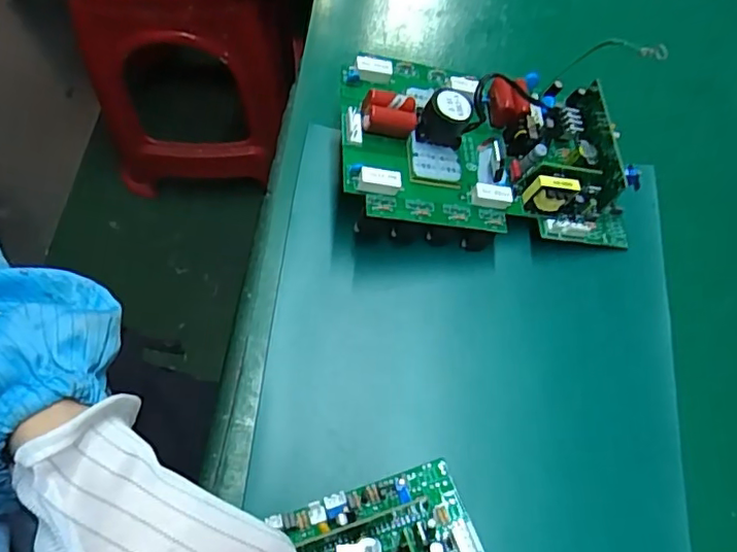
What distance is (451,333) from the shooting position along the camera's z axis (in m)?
0.339

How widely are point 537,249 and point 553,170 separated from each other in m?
0.054

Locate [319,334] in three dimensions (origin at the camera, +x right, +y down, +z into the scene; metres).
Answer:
(-0.028, 0.032, 0.330)

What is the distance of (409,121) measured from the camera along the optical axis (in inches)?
13.11

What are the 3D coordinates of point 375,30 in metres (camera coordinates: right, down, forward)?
(0.005, -0.183, 0.442)

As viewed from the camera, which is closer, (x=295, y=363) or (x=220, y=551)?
(x=220, y=551)

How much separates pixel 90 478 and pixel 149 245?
105.7 cm

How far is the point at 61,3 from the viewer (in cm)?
135.3

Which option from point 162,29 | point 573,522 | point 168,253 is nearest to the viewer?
point 573,522

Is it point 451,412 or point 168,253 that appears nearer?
point 451,412

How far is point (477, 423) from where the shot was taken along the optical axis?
1.050 feet

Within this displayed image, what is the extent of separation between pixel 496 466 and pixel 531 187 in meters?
0.157

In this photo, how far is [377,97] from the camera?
0.326 m

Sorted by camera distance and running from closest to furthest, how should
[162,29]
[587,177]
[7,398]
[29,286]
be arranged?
[7,398] → [29,286] → [587,177] → [162,29]

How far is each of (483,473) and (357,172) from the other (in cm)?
17.3

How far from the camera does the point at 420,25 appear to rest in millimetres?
446

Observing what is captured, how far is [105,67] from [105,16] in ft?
0.432

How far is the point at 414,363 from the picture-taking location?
329mm

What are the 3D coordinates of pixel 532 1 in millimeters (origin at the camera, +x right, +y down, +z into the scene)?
(129, -216, 466)

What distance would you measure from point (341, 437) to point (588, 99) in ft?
0.888

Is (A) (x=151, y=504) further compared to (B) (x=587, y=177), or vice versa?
(B) (x=587, y=177)

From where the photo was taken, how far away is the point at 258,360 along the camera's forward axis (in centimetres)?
32.3

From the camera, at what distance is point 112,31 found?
0.888m
